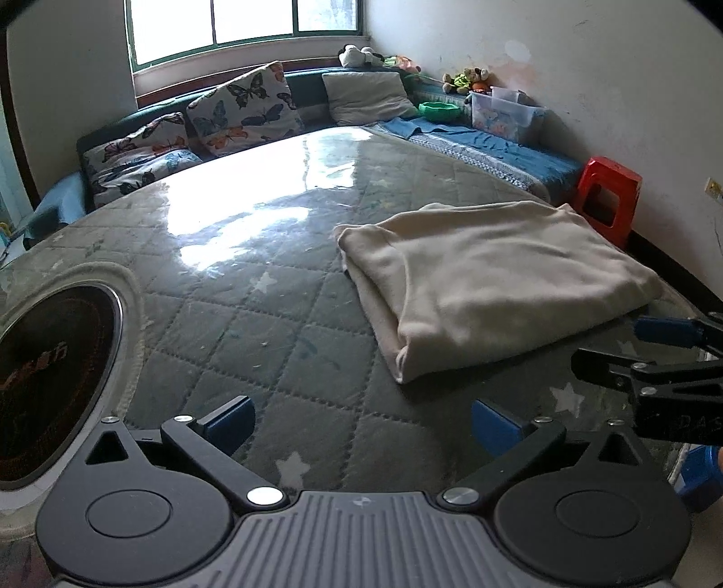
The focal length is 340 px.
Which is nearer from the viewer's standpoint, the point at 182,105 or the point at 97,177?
the point at 97,177

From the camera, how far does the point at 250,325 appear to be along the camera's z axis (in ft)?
0.684

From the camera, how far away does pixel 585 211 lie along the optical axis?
1281 millimetres

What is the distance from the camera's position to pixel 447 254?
22.8cm

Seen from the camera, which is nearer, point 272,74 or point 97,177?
point 97,177

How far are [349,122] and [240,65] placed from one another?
3.558 feet

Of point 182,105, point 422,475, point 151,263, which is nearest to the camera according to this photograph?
point 422,475

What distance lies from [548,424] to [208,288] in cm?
23.8

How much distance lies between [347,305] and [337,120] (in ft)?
6.318

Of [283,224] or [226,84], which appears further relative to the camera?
[226,84]

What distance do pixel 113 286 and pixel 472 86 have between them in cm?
218.8

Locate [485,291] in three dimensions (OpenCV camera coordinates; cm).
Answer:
(7.6, -1.6, 19.5)

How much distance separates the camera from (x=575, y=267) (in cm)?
22.5

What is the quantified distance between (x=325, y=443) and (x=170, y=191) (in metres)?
0.418

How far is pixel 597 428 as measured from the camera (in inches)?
5.90

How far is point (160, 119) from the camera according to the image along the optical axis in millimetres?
1250

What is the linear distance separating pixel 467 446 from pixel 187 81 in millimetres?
2377

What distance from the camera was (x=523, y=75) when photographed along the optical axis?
4.536 feet

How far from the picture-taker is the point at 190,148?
141.2cm

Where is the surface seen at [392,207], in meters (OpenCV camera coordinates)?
(0.030, -0.112, 0.324)

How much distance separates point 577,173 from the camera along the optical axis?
4.192 feet

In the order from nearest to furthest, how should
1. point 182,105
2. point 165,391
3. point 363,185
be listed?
point 165,391 < point 363,185 < point 182,105

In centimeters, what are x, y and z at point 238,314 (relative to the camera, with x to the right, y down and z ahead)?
(-8.5, -0.3, 21.7)
